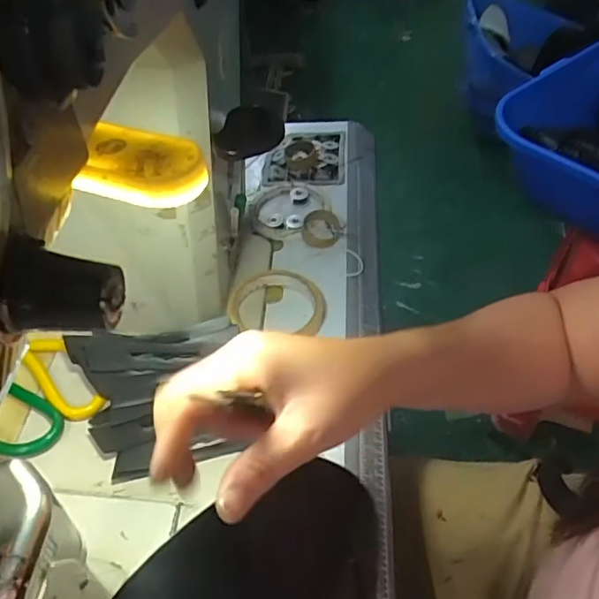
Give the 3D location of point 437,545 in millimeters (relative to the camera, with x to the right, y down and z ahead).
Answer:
(125, 222, 502)

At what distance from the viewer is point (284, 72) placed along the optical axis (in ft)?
6.895

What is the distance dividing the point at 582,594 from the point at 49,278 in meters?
0.402

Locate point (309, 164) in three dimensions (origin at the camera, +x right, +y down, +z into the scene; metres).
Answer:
(0.012, -0.165, 0.679)

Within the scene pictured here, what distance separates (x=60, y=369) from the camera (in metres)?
0.477

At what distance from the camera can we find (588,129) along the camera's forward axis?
940 mm

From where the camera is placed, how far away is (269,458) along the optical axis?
9.24 inches

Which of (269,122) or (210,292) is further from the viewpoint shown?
(210,292)

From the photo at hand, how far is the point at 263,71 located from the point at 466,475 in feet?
5.512

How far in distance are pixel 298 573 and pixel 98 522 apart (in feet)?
0.507

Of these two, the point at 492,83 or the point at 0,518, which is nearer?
the point at 0,518

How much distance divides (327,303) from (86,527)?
0.280 m

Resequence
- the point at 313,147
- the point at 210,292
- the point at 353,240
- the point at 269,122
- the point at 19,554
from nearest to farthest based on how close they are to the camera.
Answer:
the point at 19,554 < the point at 269,122 < the point at 210,292 < the point at 353,240 < the point at 313,147

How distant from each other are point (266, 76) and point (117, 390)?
1.726 m

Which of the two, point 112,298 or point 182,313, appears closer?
point 112,298

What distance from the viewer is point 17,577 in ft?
0.710

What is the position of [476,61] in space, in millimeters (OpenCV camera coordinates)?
(501, -674, 1573)

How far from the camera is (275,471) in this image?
0.235 m

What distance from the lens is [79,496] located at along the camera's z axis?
40.3cm

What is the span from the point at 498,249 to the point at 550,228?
222 millimetres

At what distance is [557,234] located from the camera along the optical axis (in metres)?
1.835

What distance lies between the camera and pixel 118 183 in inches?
8.03

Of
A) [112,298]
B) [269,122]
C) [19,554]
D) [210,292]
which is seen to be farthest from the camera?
[210,292]
